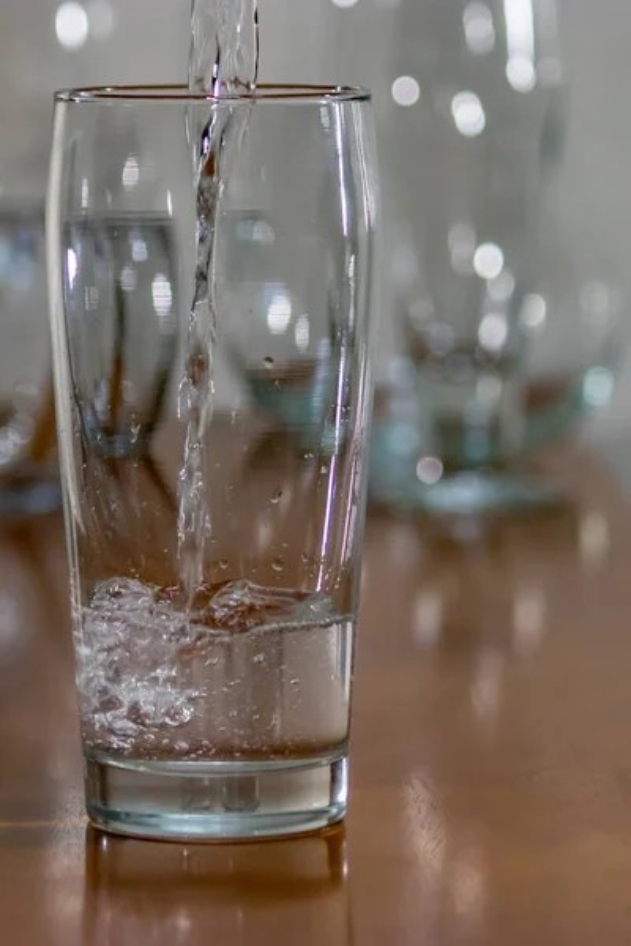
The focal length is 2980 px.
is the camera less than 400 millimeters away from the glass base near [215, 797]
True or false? false
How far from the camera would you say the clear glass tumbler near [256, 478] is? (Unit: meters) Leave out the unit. 0.57
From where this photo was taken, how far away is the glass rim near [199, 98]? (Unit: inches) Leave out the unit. 22
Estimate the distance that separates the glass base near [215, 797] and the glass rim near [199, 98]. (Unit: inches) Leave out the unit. 5
